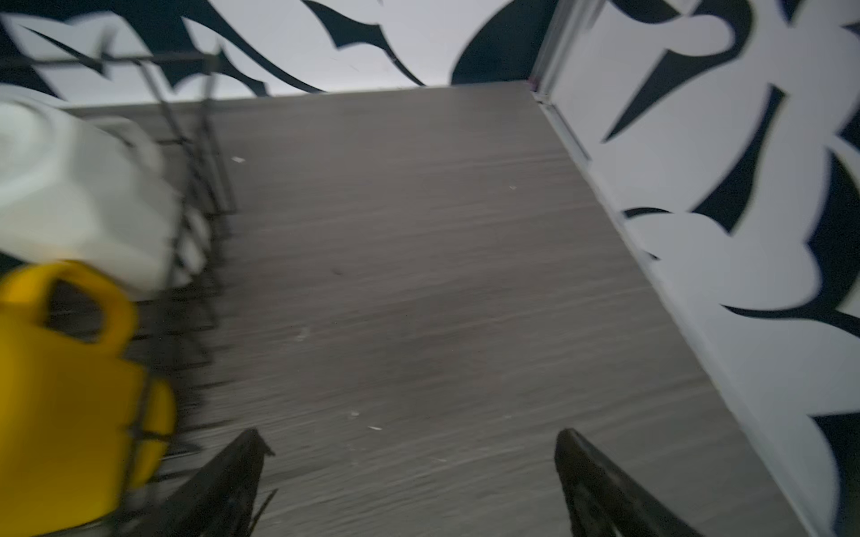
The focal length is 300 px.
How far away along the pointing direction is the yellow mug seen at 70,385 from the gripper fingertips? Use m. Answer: 0.032 m
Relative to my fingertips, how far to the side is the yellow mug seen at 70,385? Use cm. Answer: 14.1 cm to the left
